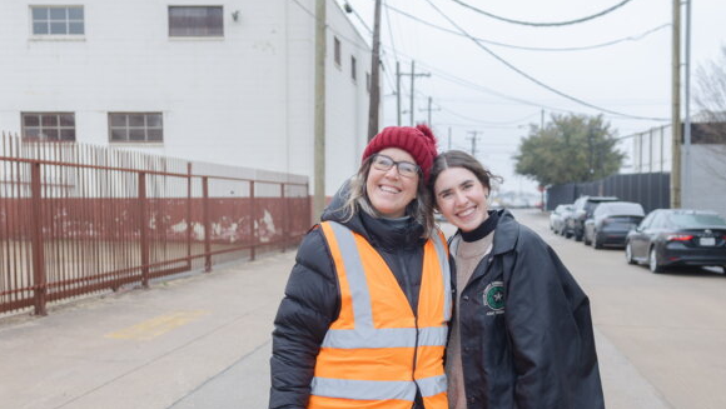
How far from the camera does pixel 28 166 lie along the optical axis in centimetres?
959

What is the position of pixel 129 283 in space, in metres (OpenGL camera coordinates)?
(-3.59, -1.23, -11.81)

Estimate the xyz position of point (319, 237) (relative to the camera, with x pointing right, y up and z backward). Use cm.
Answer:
(-12, -10, -218)

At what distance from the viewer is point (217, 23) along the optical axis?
2382 centimetres

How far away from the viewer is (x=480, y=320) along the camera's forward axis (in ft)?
6.97

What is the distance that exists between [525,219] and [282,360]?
51405mm

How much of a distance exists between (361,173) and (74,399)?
4.27m

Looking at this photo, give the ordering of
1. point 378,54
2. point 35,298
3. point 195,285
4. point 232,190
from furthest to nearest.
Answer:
1. point 378,54
2. point 232,190
3. point 195,285
4. point 35,298

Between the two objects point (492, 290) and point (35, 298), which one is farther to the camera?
point (35, 298)

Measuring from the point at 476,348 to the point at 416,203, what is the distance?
491mm

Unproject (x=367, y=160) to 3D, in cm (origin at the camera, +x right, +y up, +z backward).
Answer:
(2, 14, -237)

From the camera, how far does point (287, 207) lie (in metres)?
20.3

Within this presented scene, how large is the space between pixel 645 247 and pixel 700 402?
10800 millimetres

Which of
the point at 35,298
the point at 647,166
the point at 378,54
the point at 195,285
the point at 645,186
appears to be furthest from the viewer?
the point at 647,166

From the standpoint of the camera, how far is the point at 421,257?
2.23 metres

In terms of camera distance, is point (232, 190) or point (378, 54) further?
point (378, 54)

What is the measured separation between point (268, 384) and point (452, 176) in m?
4.37

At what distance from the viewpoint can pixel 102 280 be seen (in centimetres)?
1074

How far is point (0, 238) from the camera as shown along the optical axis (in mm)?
8525

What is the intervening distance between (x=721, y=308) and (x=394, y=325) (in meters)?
9.69

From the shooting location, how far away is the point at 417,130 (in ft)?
7.79

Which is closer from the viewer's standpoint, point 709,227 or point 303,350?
point 303,350

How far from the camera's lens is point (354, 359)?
83.1 inches
